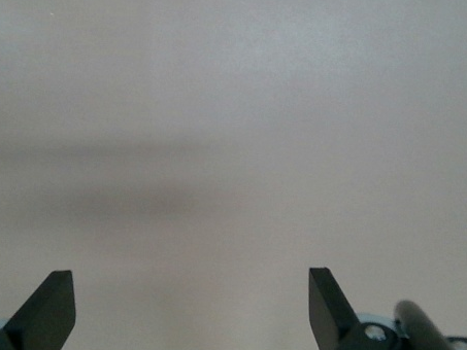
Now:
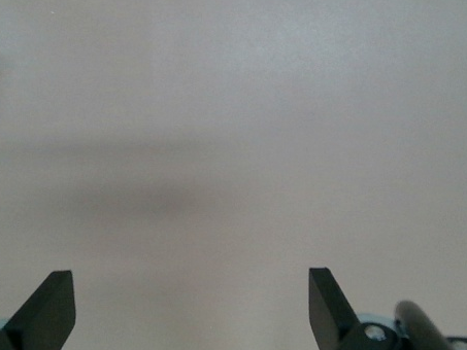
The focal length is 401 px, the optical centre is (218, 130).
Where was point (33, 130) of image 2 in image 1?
[32, 131]
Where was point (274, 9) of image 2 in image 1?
[273, 10]
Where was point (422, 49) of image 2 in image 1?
[420, 50]
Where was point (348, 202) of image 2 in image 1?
[347, 202]
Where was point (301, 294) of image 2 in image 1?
[300, 295]
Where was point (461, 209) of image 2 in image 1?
[459, 209]
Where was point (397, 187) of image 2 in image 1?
[395, 187]
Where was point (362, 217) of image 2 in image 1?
[361, 217]
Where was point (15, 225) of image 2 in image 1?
[15, 226]
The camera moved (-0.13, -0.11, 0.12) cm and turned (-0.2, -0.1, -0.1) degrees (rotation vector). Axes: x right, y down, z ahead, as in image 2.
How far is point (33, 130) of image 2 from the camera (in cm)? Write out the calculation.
In image 1: (32, 131)
Lens distortion: small
Without the rotation = (32, 131) rotated by (0.2, 0.1, 0.1) degrees = (33, 129)
Disparity in y = 129 − 130 = -1 px, too small to triangulate
Depth ≈ 64.6 cm
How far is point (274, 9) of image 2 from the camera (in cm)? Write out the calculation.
In image 1: (273, 10)
Lens distortion: small
Without the rotation = (273, 10) rotated by (0.2, 0.1, 0.1) degrees = (274, 9)
Disparity in x = 274 − 274 = 0 px, too small to triangulate
Depth ≈ 61.3 cm
